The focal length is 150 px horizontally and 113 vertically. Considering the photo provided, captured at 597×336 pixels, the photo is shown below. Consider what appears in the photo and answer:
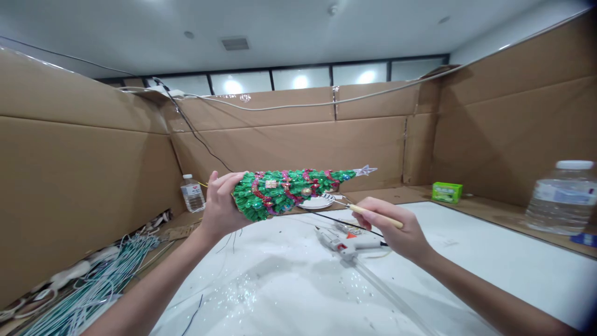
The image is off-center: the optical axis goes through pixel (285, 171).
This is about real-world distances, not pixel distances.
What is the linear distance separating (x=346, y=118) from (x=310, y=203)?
502 mm

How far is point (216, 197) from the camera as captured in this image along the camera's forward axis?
19.6cm

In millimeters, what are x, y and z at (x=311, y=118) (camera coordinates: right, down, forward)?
(112, -298, 626)

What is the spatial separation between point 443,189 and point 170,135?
3.625 feet

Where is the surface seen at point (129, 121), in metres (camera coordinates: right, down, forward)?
(-0.500, -0.210, 0.472)

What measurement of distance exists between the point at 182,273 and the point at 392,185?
33.64 inches

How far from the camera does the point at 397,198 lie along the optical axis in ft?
1.935

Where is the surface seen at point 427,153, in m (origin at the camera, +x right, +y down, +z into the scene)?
(0.670, -0.110, 0.691)

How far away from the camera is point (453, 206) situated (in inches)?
19.57

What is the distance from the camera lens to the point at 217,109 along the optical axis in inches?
23.65

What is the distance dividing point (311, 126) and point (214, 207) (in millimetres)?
587

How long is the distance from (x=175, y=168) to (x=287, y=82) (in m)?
2.654

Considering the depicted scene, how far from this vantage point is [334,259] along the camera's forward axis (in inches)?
12.62

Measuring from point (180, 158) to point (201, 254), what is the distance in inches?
23.76

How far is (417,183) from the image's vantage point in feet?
2.396

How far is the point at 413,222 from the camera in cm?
18.5

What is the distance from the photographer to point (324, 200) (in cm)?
58.5

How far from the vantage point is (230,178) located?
0.194 metres
